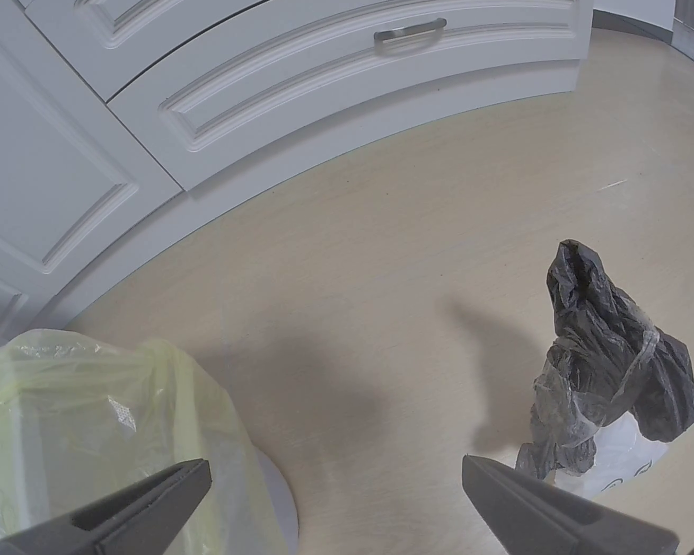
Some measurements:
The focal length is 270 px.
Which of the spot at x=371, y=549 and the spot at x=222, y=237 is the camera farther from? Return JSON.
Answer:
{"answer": "spot at x=222, y=237"}
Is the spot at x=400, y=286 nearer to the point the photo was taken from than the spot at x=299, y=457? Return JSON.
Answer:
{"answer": false}
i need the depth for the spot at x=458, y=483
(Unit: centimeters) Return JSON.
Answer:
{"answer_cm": 19.3}
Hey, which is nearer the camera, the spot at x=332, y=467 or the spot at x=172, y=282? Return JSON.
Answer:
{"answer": "spot at x=332, y=467"}
